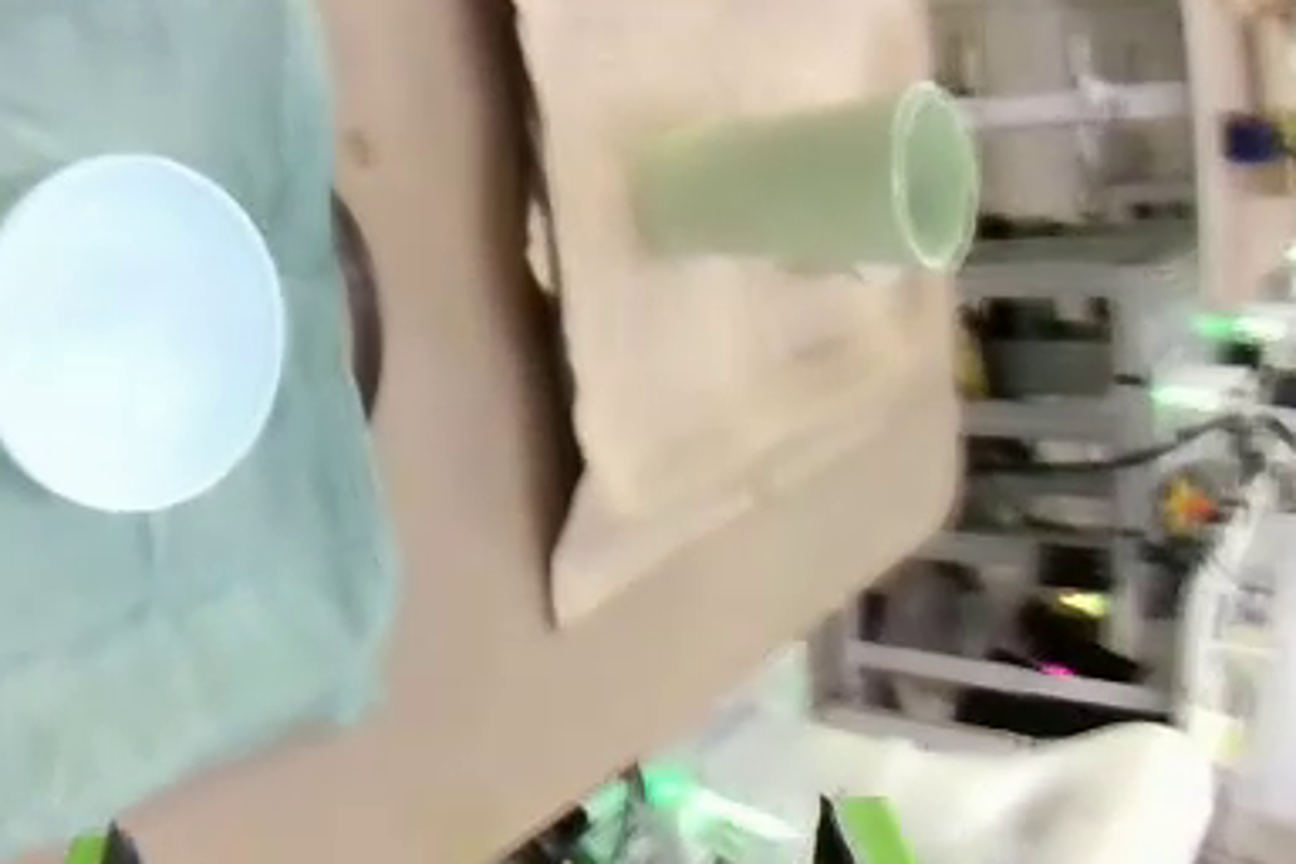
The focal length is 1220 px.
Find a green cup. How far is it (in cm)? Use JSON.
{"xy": [869, 180], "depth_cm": 53.0}
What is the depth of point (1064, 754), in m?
0.888
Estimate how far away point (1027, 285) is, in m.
2.272
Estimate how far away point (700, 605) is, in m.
0.727
